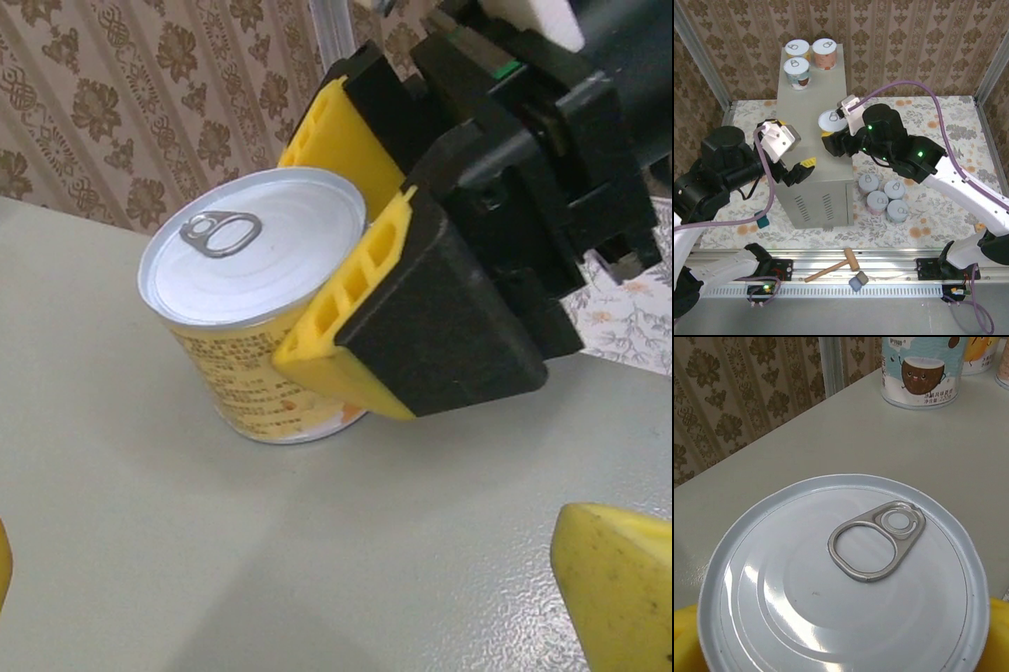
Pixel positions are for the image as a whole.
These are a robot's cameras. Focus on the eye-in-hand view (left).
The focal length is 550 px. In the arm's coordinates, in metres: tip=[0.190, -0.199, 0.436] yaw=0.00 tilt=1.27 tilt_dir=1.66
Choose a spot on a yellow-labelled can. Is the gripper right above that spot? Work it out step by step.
Yellow-labelled can: at (254, 259)
Going straight down, the gripper lands at: (358, 656)
Offset right in the picture ≈ -0.008 m
Offset up in the picture ≈ 0.092 m
Picture right, in the arm's axes = (cos(yaw), sin(yaw)) = (cos(0.00), sin(0.00)) = (1.000, 0.000)
Picture up, in the arm's axes = (-sin(yaw), cos(yaw)) = (0.000, 1.000)
Move = offset right × picture right + offset up × picture up = -0.008 × (1.000, 0.000) + 0.092 × (0.000, 1.000) = (-0.008, 0.092) m
New position = tip + move = (0.190, -0.199) + (-0.008, 0.092) = (0.182, -0.107) m
Length of the move = √((-0.008)² + 0.092²) = 0.092 m
Lined up (within 0.02 m)? 0.092 ≥ 0.02, so no
